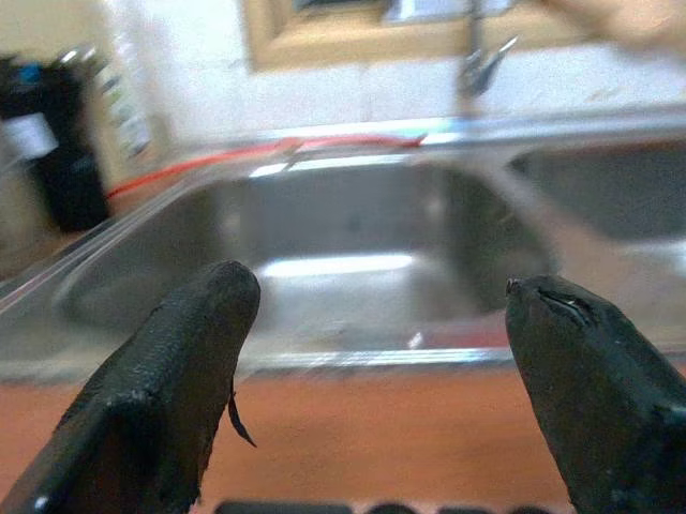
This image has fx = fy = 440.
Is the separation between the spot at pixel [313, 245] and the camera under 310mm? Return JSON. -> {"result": false}
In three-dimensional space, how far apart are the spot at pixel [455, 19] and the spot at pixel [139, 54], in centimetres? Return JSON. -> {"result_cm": 42.3}
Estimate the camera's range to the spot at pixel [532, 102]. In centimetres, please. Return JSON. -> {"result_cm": 59.6}
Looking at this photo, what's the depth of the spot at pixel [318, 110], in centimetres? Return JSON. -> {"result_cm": 61.1}
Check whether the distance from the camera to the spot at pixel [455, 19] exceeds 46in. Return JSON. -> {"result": false}
